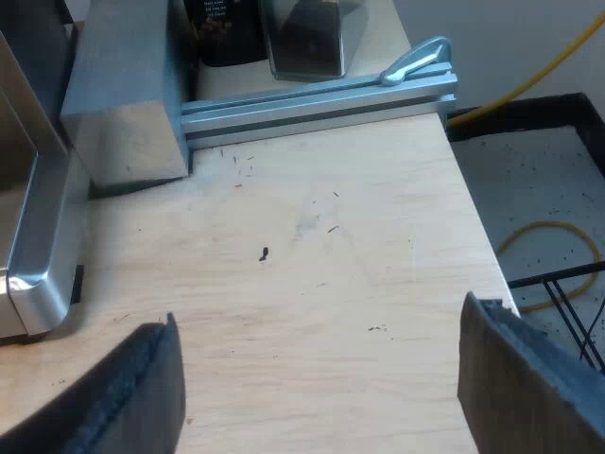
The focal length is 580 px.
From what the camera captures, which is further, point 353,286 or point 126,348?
point 353,286

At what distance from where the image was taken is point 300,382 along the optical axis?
36.3cm

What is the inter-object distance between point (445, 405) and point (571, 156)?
4.585 ft

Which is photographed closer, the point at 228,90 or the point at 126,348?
the point at 126,348

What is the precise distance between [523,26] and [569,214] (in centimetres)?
46.1

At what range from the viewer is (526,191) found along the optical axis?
1497 millimetres

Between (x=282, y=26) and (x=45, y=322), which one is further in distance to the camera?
(x=282, y=26)

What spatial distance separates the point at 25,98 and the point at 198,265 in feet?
0.549

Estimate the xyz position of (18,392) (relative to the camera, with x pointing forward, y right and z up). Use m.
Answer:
(0.384, -0.193, -0.102)

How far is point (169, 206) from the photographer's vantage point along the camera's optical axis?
483 millimetres

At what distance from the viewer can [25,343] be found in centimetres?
40.9

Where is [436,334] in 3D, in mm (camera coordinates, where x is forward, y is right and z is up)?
(374, 81, -63)

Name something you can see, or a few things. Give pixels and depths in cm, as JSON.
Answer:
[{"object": "worktop", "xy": [312, 246], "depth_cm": 43.6}]

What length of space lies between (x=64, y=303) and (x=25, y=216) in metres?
0.070

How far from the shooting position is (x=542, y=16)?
1.300m

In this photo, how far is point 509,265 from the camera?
1.356 meters

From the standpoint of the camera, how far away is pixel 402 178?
0.472 metres

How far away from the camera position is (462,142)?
1.646 m
